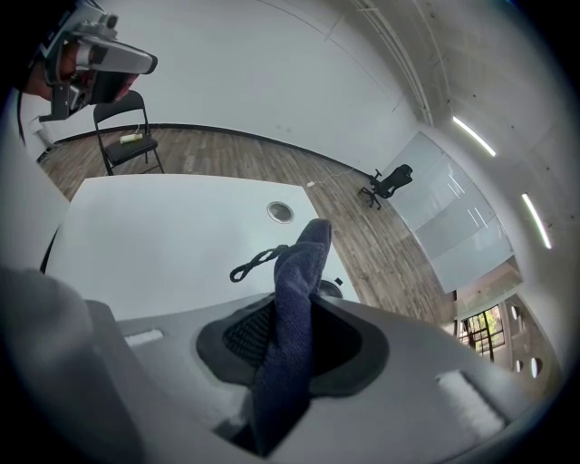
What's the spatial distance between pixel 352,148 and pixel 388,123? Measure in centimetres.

approx 107.3 cm

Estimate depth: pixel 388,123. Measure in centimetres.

It's 232.4 cm away.

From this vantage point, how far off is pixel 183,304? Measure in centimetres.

Approximately 13.4 cm.

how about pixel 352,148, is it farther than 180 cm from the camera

yep

